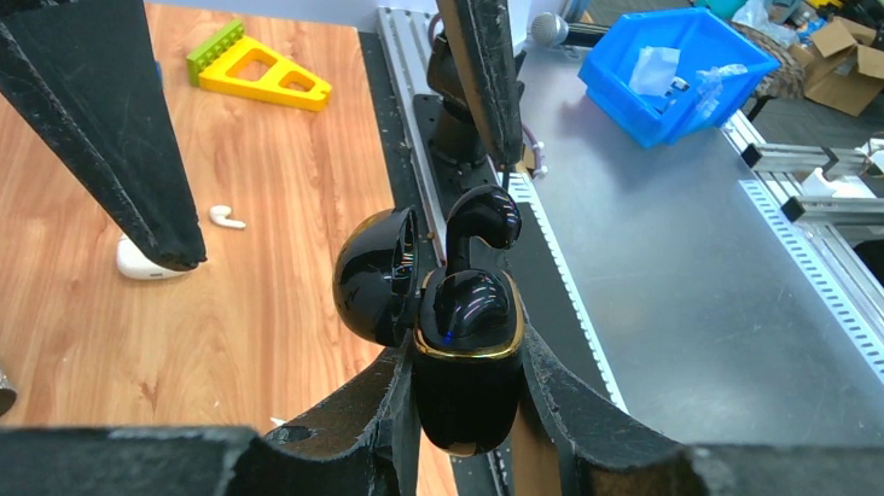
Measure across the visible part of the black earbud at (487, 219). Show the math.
Real size: about 1.8 cm
Edges: (447, 239), (515, 206)
Size in the image = sqrt((515 - 447)^2 + (239 - 206)^2) = 76 px
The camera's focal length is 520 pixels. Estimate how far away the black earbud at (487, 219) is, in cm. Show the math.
Distance = focal length * real size / size in the image = 520 * 1.8 / 76 = 12.3 cm
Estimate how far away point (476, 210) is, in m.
0.126
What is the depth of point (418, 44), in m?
0.729
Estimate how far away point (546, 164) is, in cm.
63.8
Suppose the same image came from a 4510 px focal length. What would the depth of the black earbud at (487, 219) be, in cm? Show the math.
Distance = focal length * real size / size in the image = 4510 * 1.8 / 76 = 106.8 cm
